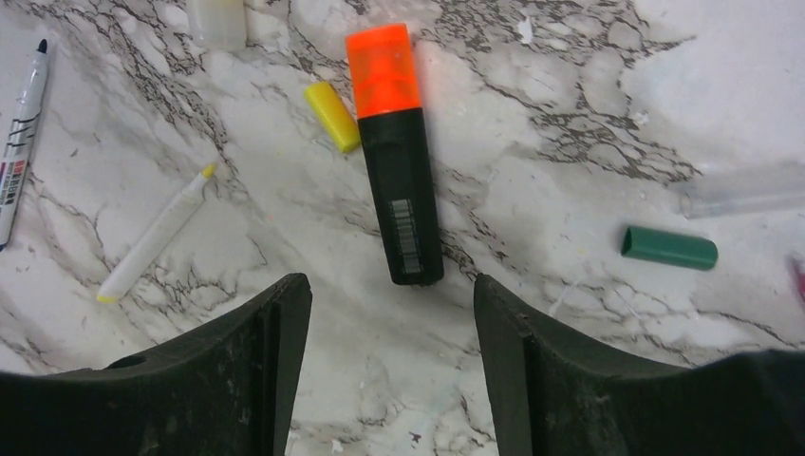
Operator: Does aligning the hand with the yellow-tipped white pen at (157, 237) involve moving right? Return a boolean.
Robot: false
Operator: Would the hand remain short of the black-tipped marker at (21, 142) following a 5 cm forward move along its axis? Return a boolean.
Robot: true
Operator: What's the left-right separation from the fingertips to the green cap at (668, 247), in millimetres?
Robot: right 105 mm
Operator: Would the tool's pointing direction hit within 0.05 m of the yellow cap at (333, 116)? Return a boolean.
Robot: true
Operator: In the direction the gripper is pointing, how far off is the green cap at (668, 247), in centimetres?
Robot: 1.3 cm
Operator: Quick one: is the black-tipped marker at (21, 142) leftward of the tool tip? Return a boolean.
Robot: true
